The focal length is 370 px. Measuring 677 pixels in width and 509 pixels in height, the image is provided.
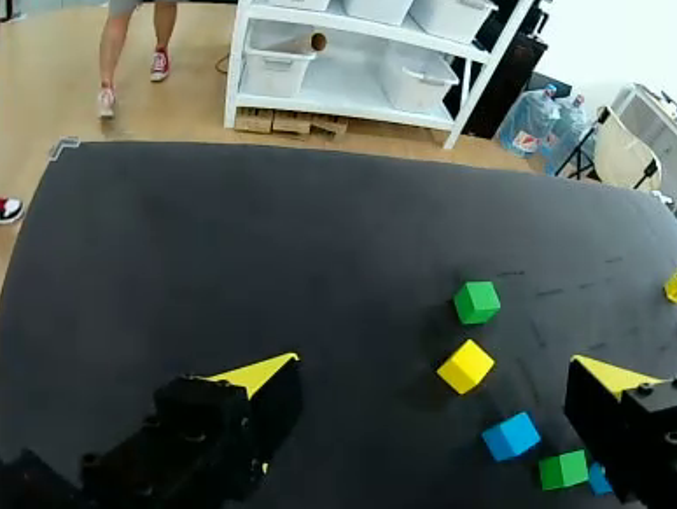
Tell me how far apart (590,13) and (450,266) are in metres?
2.56

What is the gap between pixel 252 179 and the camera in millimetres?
379

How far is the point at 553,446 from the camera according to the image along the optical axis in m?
0.26

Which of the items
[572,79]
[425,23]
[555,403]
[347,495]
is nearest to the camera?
[347,495]

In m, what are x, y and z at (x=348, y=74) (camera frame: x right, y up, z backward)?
(0.017, 0.890, -1.688)

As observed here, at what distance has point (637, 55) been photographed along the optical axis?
5.918 feet

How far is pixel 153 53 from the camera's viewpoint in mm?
1778

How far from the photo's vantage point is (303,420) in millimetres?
251

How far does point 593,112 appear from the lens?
2266 mm

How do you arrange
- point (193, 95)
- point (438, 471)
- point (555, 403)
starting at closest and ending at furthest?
point (438, 471) < point (555, 403) < point (193, 95)

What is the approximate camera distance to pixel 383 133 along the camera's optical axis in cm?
175.2

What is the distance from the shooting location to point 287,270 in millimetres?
326

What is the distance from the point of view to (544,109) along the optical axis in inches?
66.27

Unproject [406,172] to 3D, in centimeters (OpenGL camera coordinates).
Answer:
(8.3, 10.3, -44.6)

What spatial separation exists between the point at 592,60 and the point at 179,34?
2.93 meters

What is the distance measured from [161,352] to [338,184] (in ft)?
0.84

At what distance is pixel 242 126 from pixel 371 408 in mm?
1515

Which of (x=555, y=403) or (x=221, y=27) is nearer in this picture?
(x=555, y=403)

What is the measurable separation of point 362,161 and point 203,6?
2.89 metres

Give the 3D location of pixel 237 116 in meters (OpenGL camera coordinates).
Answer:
(-0.478, 0.591, -1.522)

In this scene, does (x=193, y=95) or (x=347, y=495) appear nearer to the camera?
(x=347, y=495)

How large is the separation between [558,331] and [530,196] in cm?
22.9

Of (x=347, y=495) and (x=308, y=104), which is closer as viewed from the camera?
(x=347, y=495)
